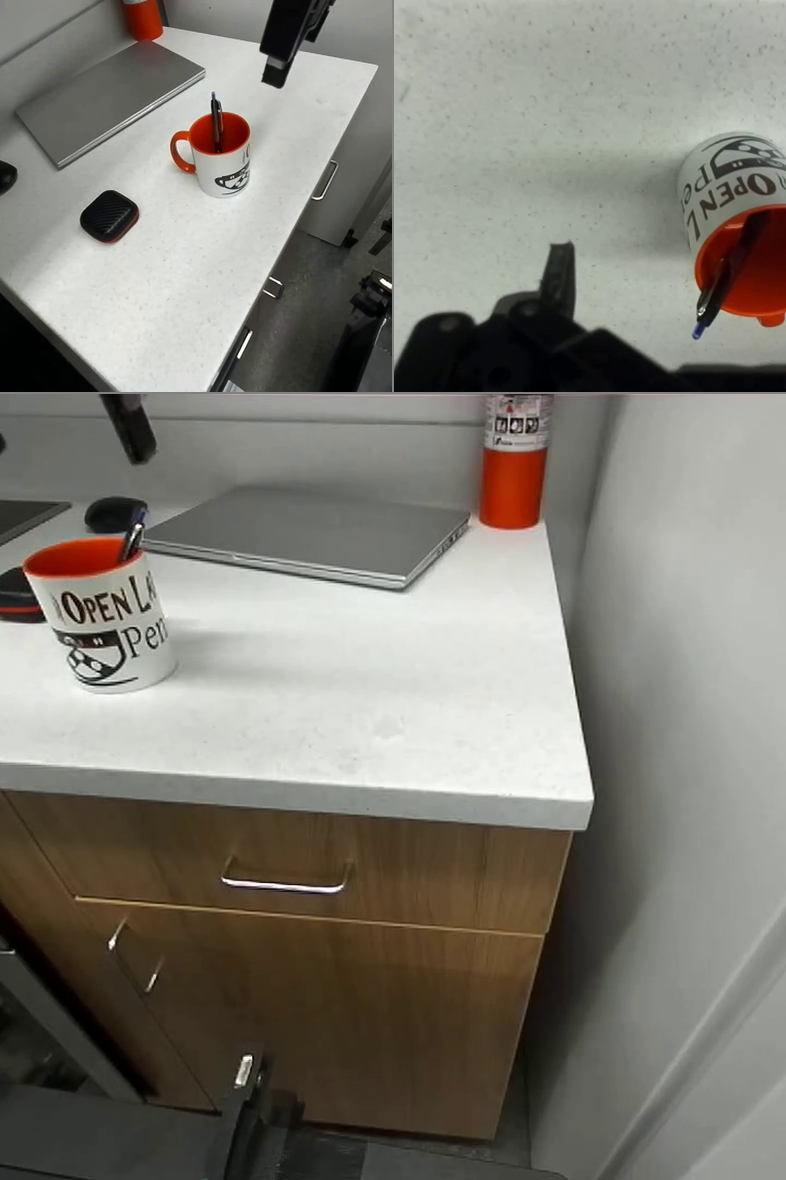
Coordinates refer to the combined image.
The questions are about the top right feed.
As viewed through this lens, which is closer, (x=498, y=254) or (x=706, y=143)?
(x=706, y=143)

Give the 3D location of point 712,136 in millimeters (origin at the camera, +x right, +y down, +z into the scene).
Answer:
(87, -42, 324)

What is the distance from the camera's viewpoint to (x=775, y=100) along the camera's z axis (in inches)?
12.15

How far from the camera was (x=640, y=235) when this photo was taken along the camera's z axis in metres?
0.372

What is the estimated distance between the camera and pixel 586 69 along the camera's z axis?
0.306m

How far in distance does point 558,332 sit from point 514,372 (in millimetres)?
20

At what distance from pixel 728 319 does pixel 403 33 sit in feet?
1.141

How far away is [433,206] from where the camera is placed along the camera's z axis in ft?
1.202

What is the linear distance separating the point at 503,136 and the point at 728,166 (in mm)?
158

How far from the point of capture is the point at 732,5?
11.05 inches

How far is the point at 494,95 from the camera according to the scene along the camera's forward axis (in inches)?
12.52

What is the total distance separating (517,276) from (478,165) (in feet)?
0.357

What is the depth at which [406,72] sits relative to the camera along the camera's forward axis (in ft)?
1.028

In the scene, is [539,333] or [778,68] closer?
[539,333]

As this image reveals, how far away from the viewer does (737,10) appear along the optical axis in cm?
28.2

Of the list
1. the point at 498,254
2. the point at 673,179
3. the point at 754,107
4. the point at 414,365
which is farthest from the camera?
the point at 498,254

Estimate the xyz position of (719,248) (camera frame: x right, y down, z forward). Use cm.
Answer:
(9.3, 3.8, 32.5)
